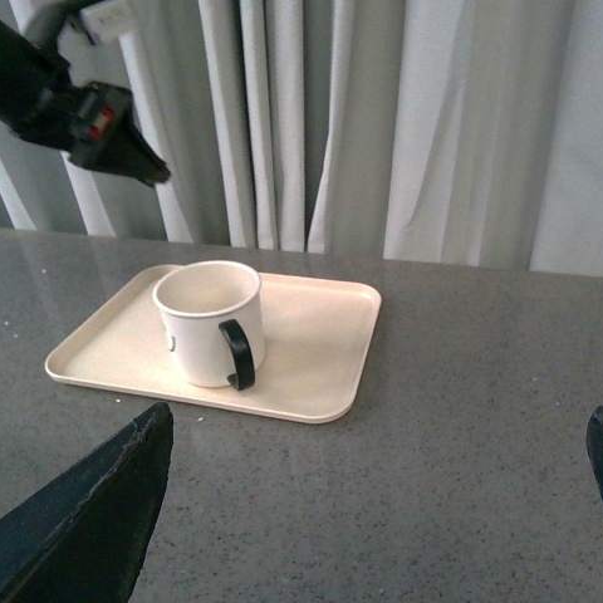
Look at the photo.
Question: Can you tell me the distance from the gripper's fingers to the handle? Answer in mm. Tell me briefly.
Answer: Close to 339 mm.

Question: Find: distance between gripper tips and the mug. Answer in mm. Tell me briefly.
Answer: 418 mm.

